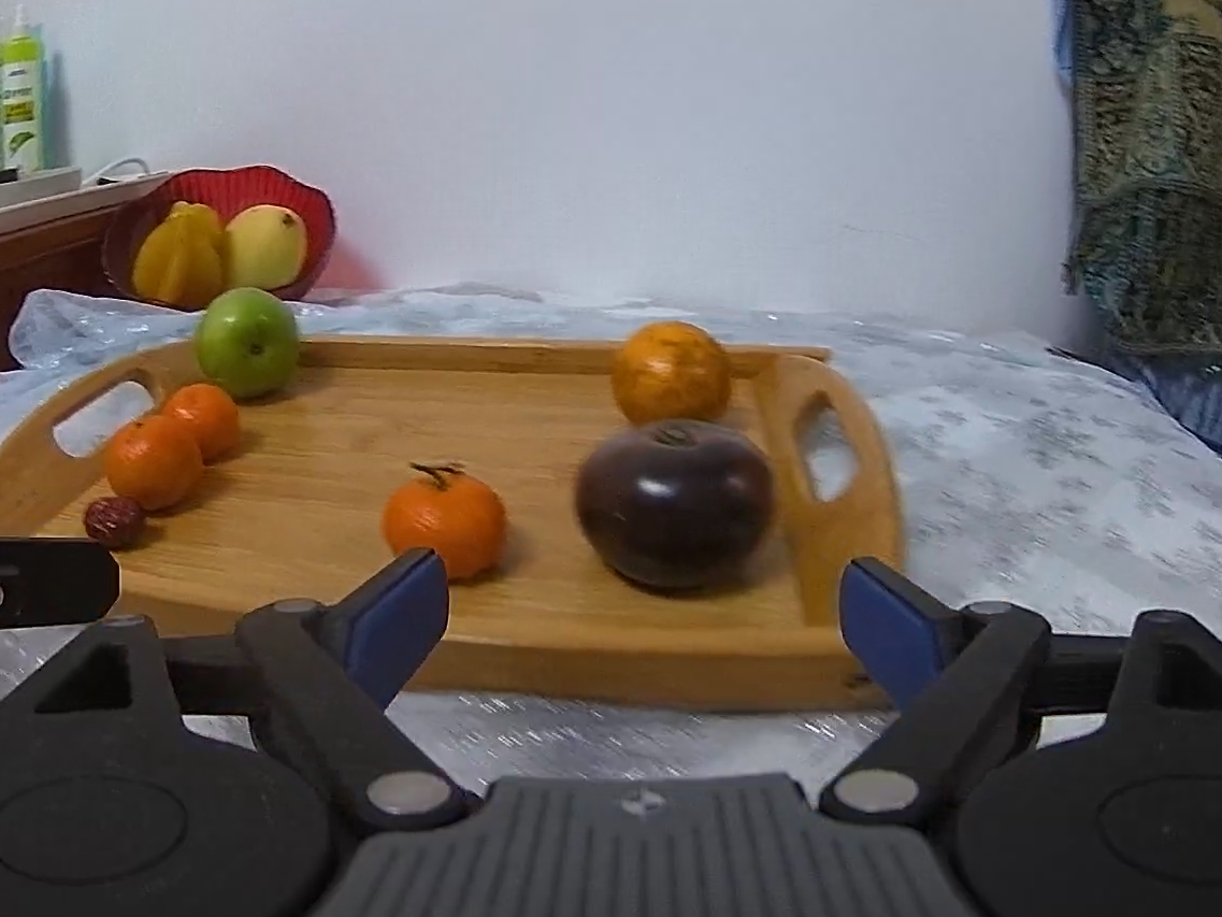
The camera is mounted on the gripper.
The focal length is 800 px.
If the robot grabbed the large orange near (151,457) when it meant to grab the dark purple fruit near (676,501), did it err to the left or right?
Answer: left
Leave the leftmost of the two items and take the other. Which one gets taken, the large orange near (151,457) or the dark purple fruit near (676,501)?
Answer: the dark purple fruit
